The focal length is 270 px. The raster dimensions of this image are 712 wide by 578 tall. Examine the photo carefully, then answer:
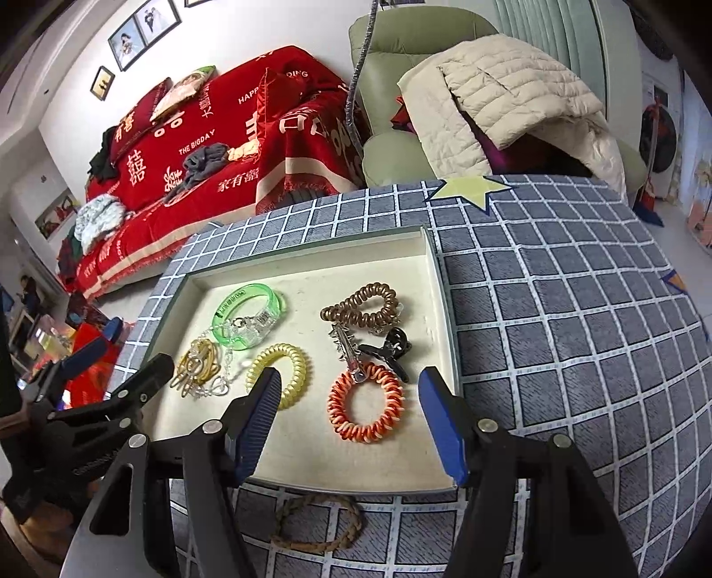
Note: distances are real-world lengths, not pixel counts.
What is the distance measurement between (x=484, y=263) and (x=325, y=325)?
6.22 inches

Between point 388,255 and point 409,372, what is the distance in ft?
0.403

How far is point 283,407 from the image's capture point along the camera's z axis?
0.633 ft

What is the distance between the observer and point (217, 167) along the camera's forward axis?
1102 millimetres

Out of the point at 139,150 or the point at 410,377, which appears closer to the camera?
the point at 410,377

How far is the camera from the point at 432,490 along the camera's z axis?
0.107 m

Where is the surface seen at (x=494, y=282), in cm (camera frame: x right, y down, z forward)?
(12.8, -1.8, 21.6)

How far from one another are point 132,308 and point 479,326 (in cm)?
199.3

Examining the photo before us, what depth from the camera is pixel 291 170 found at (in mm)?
782

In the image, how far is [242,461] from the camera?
0.068m

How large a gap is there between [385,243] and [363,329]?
8.7 cm

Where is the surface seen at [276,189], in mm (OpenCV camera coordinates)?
(-243, -386, 842)

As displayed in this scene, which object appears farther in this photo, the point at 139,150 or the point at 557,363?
the point at 139,150

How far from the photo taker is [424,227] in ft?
0.766

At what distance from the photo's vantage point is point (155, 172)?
1375 mm

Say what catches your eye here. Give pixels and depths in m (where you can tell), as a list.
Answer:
- orange coil tie [366,409]
- brown coil tie [361,305]
- green bangle [249,311]
- braided brown bracelet [318,520]
- grey checked tablecloth [556,334]: 0.168 m
- cream tray [312,262]: 0.280 m

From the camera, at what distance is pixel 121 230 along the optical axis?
4.233 ft

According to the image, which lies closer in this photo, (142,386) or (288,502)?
(142,386)
